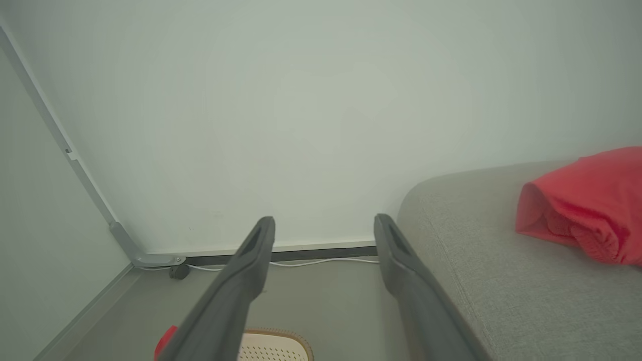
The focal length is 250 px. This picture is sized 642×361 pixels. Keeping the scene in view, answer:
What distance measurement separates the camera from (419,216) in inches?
17.93

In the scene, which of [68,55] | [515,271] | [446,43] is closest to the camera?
[515,271]

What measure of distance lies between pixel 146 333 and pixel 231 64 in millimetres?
789

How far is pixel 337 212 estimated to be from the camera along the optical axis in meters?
0.79

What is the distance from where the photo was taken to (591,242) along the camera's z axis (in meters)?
0.22

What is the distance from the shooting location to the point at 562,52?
0.50 m

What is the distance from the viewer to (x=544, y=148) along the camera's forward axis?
24.50 inches

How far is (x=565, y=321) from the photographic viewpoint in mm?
207

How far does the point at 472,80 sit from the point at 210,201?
80.8cm

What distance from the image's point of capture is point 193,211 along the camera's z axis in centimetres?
84.0

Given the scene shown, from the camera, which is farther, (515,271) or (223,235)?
(223,235)

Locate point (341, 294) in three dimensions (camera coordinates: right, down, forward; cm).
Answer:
(6.8, 28.2, 73.2)

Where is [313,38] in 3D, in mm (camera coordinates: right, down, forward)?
(-12, -365, 552)

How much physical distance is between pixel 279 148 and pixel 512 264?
582mm

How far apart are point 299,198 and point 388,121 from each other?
1.129 ft

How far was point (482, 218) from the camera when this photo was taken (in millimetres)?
359

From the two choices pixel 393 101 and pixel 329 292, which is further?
pixel 329 292

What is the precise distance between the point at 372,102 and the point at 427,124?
0.15 meters

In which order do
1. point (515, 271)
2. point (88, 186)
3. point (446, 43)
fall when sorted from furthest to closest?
point (88, 186), point (446, 43), point (515, 271)

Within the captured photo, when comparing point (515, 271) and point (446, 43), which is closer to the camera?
point (515, 271)

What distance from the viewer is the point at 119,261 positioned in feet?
2.85

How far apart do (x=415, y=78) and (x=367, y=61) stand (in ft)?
0.39

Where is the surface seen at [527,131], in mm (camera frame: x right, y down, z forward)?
(530, -174, 605)
